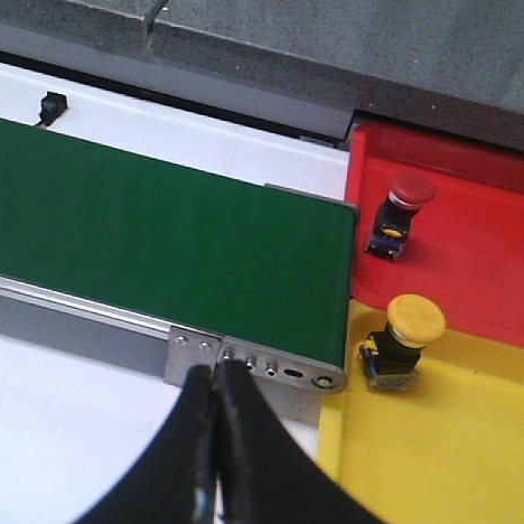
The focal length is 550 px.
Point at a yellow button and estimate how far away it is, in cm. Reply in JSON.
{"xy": [417, 319], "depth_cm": 36.0}
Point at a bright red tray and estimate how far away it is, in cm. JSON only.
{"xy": [489, 251], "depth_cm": 52.0}
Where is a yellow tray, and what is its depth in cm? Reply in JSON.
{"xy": [467, 454], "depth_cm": 38.2}
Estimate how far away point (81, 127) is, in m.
0.578
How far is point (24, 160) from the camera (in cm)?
42.5
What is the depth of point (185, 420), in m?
0.088
